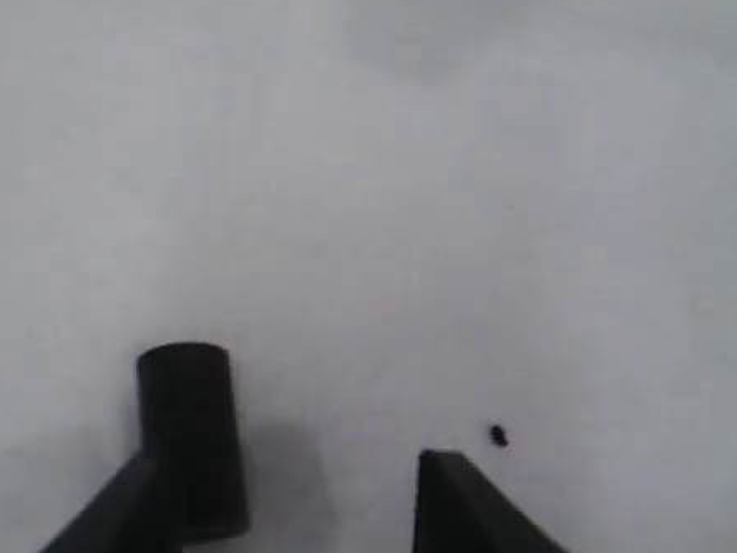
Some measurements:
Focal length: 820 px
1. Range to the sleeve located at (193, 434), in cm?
13.9 cm
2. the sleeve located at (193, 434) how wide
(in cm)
1.6 cm
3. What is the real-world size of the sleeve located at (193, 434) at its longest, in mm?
34 mm
